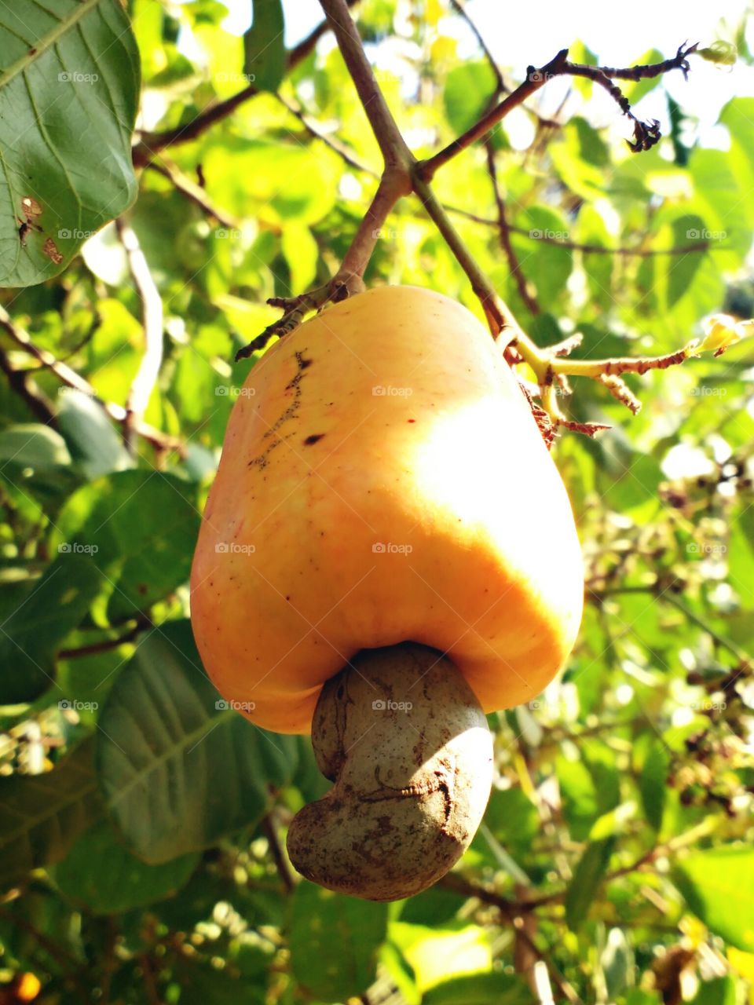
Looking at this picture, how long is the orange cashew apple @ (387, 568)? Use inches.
Along its longest axis, the orange cashew apple @ (387, 568) measures 4.0 inches.
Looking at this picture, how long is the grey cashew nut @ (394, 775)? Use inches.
Along its longest axis, the grey cashew nut @ (394, 775) measures 1.7 inches.
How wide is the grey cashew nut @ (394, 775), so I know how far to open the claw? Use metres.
The grey cashew nut @ (394, 775) is approximately 0.029 metres in width.
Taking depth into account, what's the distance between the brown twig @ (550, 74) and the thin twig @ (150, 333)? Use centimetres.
The estimated distance from the thin twig @ (150, 333) to the brown twig @ (550, 74) is 13.1 centimetres.
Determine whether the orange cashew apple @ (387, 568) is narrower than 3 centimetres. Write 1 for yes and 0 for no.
0
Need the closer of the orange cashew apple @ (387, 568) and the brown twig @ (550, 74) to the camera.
Comparing the orange cashew apple @ (387, 568) with the brown twig @ (550, 74), the nearer to the camera is the orange cashew apple.
